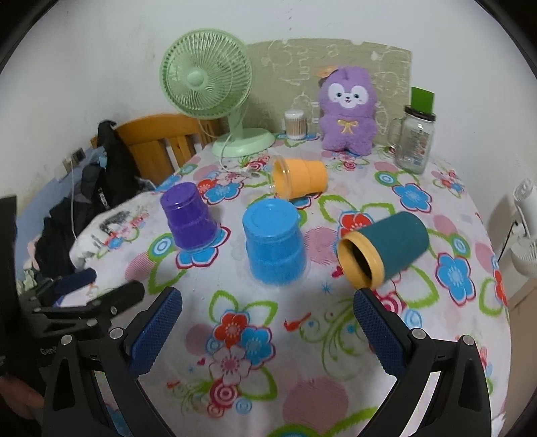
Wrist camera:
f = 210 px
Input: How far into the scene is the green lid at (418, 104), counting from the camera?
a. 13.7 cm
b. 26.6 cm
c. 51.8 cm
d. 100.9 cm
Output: b
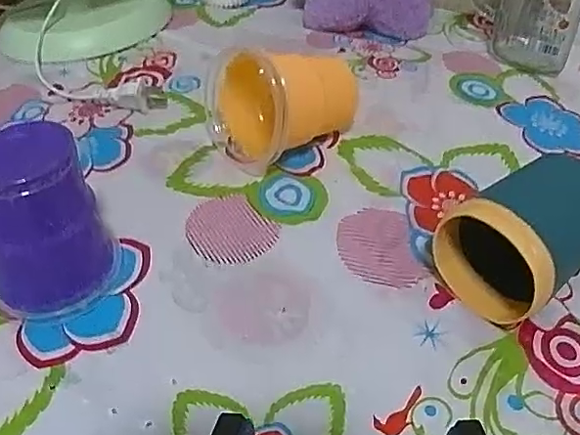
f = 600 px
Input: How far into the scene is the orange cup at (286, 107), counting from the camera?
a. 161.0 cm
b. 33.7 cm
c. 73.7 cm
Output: b
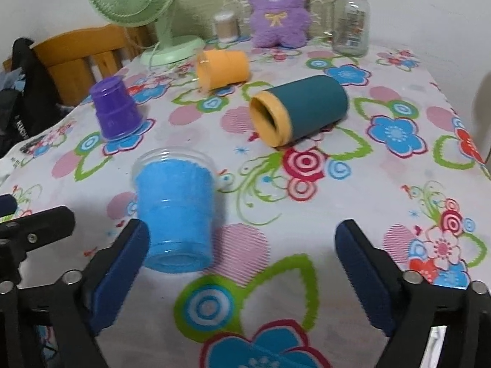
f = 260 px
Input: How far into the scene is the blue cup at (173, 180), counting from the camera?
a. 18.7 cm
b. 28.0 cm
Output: a
